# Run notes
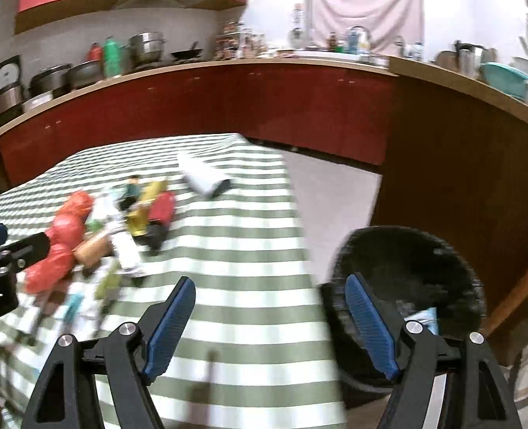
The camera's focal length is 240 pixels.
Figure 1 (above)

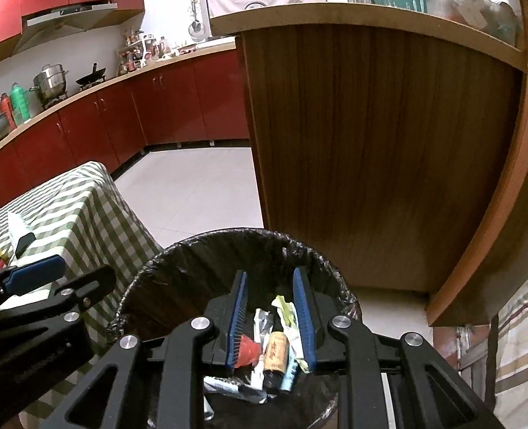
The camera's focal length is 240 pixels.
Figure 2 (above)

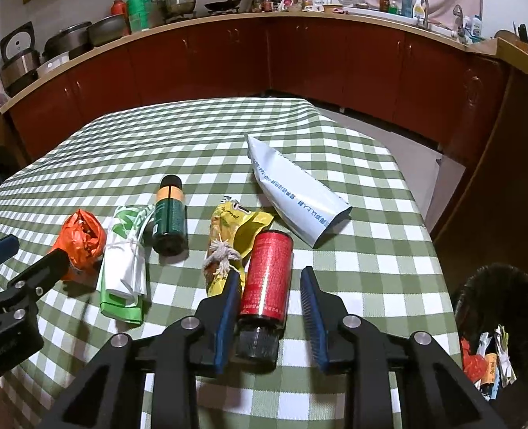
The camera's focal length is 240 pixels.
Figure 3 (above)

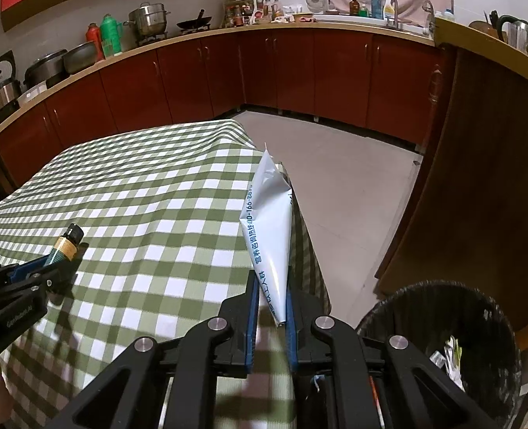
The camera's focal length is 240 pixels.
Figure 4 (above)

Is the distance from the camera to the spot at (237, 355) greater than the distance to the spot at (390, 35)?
no
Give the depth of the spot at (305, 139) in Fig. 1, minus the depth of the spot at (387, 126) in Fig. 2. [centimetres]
138.9 centimeters
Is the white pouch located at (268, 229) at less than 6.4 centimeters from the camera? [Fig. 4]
no
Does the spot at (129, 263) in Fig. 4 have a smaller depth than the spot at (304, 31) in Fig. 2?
yes
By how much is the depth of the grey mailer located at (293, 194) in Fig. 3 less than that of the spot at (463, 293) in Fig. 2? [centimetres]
27.8 centimeters
